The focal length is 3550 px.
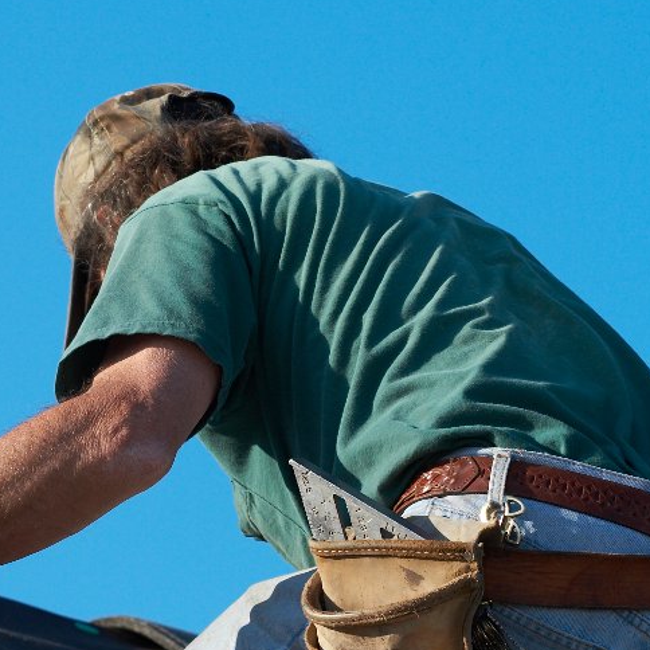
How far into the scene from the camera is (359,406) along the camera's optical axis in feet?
21.8

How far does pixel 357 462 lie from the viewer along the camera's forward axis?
6.56 meters

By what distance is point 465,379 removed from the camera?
6434mm

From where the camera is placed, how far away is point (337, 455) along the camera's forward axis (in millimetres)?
6683

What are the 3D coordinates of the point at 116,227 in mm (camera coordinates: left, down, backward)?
(477, -222, -8119)

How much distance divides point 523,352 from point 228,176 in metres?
0.83

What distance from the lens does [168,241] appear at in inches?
263

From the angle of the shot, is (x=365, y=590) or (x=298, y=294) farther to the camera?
(x=298, y=294)

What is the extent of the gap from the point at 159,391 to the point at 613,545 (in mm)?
833

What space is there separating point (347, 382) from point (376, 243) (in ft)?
1.03

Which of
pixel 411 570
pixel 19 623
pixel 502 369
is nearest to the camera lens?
pixel 411 570

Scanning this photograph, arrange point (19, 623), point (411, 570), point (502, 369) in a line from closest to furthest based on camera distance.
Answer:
1. point (411, 570)
2. point (502, 369)
3. point (19, 623)

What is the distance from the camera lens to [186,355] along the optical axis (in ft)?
20.7

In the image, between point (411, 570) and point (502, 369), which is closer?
point (411, 570)

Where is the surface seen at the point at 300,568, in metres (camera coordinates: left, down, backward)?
(0.05, 0.52, -7.64)

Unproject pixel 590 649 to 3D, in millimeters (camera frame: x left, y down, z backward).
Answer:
(-446, 546, -5964)

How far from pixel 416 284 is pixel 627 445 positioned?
53cm

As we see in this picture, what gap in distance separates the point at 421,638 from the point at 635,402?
1.66 m

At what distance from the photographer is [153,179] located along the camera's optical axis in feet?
26.5

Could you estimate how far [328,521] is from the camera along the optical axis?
5979mm

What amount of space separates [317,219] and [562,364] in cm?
56

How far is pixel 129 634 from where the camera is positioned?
12.8 meters
